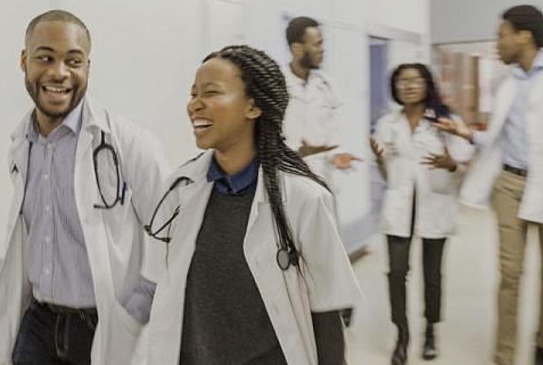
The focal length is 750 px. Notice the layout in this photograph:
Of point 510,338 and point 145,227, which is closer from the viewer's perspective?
point 145,227

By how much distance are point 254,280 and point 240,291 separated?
0.05 m

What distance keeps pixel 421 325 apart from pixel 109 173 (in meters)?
3.45

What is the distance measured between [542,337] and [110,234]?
109 inches

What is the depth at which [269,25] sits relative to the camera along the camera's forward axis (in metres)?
5.41

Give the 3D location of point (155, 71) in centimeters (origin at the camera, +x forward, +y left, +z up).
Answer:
(405, 64, 61)

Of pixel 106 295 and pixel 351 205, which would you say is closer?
pixel 106 295

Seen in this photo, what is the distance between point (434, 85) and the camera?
4.33 metres

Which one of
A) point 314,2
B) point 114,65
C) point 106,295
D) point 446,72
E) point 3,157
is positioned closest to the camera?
point 106,295

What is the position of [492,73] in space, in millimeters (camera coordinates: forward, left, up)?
(16006, -4647, 2305)

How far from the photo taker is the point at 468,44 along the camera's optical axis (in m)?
11.1

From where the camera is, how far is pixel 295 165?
6.17ft

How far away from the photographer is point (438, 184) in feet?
13.9

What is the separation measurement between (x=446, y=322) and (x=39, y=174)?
3.69 meters

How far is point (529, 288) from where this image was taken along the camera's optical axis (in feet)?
19.6

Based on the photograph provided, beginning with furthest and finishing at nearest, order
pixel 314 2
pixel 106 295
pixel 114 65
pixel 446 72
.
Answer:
pixel 446 72 → pixel 314 2 → pixel 114 65 → pixel 106 295

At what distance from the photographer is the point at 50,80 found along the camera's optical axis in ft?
6.96

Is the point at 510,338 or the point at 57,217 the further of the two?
the point at 510,338

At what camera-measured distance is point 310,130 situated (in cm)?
466

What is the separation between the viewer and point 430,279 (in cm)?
436

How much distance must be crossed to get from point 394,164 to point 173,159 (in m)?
1.27

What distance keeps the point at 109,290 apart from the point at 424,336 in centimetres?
300

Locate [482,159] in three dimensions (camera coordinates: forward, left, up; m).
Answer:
(4.00, -1.11, 0.12)
